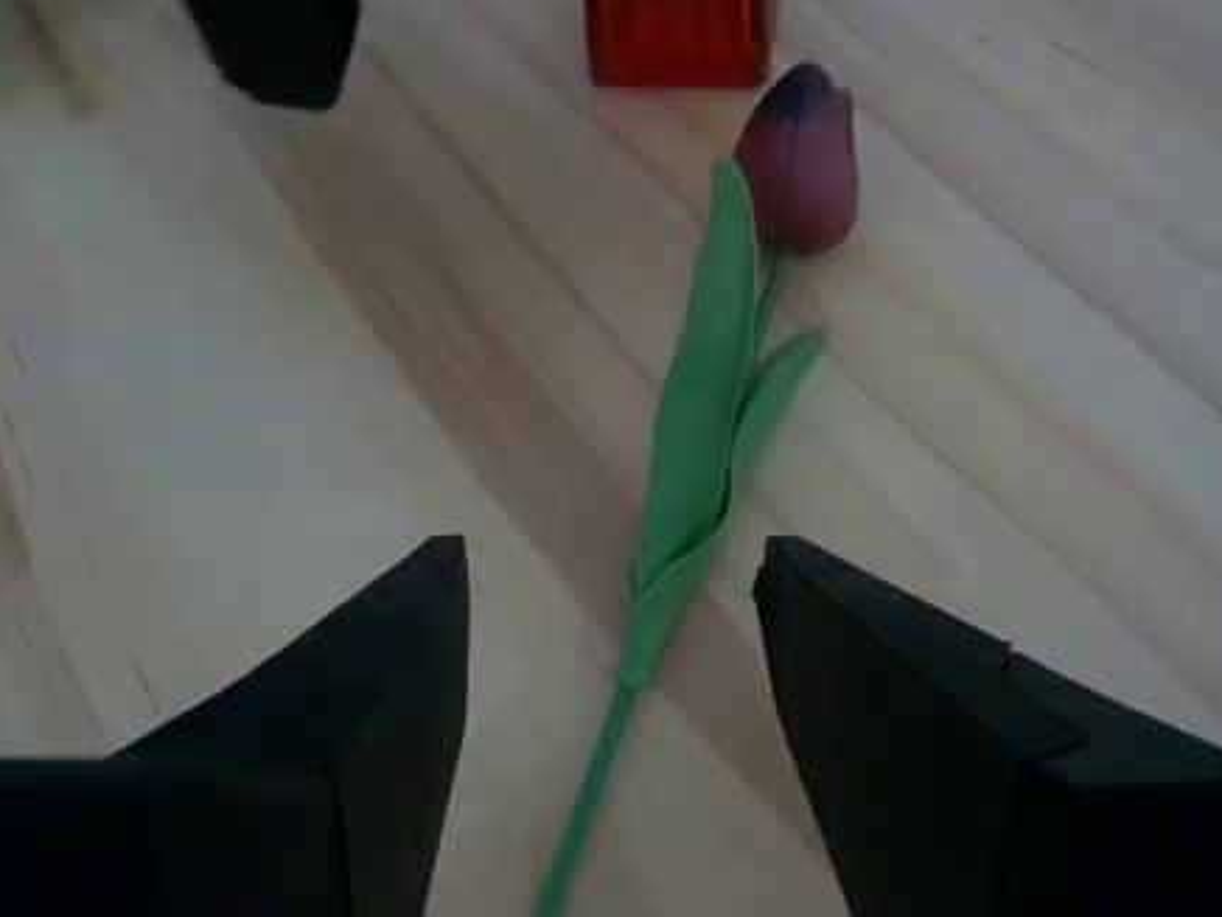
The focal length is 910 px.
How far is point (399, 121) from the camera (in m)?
0.276
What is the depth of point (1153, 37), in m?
0.241
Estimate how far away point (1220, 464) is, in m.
0.197
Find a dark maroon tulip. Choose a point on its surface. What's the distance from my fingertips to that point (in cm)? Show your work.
Where the fingertips would meet: at (626, 570), depth ≈ 10.9 cm
Dark maroon tulip: at (797, 158), depth ≈ 21.7 cm
Forward = object depth - fingertip depth = 21.7 - 10.9 = 10.8 cm
Right of the fingertips ≈ 5.1 cm
Down from the fingertips ≈ -8.0 cm
Distance = √(forward² + right² + down²) = √(10.8² + 5.1² + (-8.0)²) = 14.4 cm
